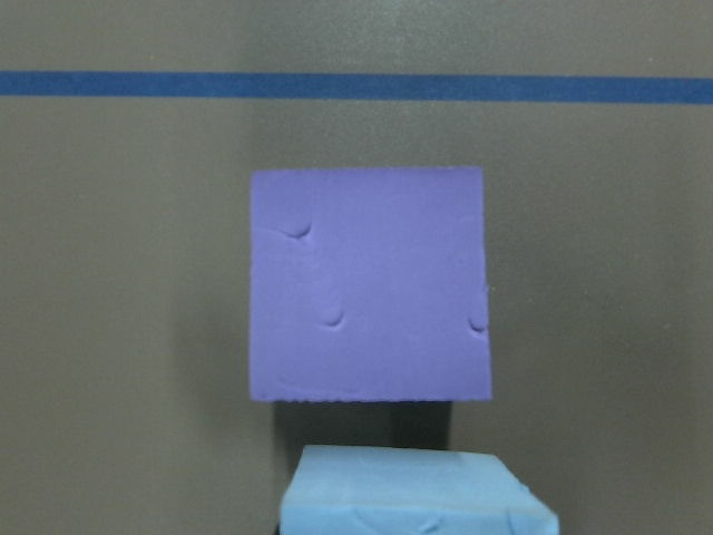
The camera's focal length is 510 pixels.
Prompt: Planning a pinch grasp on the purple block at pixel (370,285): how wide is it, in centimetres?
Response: It's about 6.0cm across.

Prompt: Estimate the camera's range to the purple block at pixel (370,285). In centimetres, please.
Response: Close to 13.1cm.

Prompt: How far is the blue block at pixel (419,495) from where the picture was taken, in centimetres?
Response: It's 12.5cm away.

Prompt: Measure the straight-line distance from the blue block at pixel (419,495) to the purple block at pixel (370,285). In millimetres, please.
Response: They're about 53mm apart.

